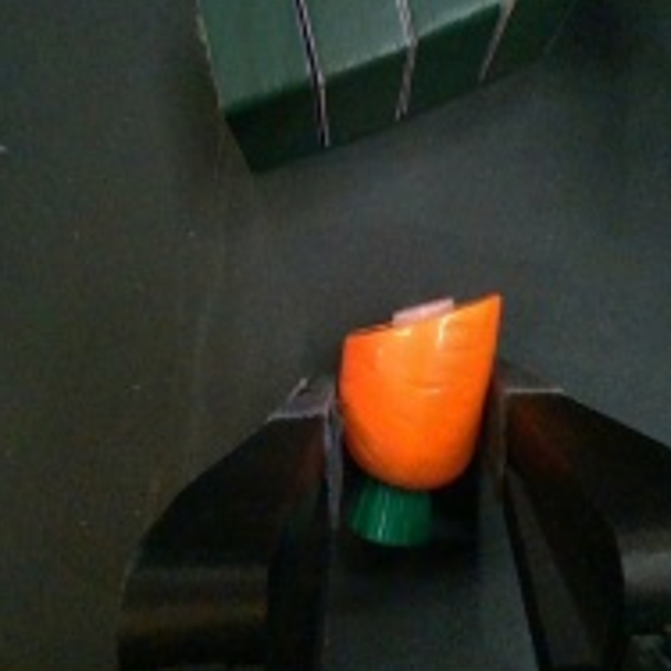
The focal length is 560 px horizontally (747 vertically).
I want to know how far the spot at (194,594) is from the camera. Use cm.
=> Approximately 7.3 centimeters.
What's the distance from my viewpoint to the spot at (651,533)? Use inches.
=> Roughly 2.8 inches from the viewpoint.
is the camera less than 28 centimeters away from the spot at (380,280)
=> Yes.
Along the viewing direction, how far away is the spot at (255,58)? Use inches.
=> I'd say 5.2 inches.
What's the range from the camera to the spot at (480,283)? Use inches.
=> About 6.3 inches from the camera.
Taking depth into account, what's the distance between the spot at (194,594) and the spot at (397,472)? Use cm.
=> ~6.2 centimeters
